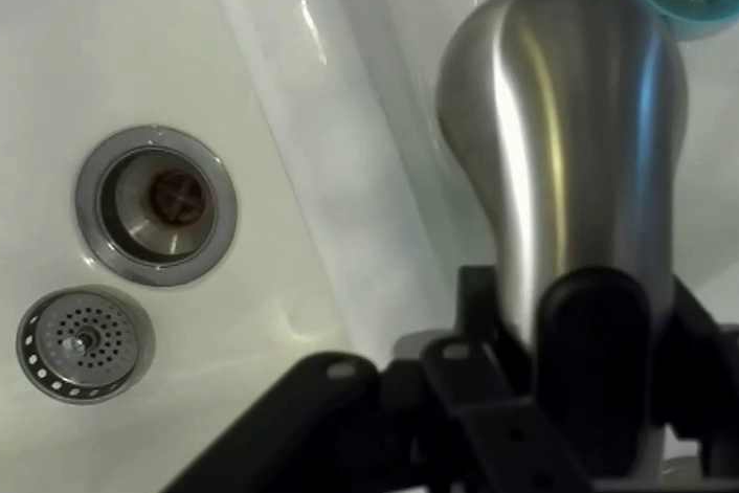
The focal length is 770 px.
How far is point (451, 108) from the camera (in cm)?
16.1
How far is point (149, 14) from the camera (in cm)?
51.0
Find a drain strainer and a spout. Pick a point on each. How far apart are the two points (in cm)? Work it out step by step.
Drain strainer: pixel (81, 344), depth ≈ 53.2 cm
Spout: pixel (560, 77), depth ≈ 14.4 cm
Offset in the image plane ≈ 28.6 cm
Depth offset = 53.2 − 14.4 = 38.8 cm
Straight-line distance = √(offset in the image plane² + depth offset²) = √(28.6² + 38.8²) = 48.2 cm
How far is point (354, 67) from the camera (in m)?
0.35
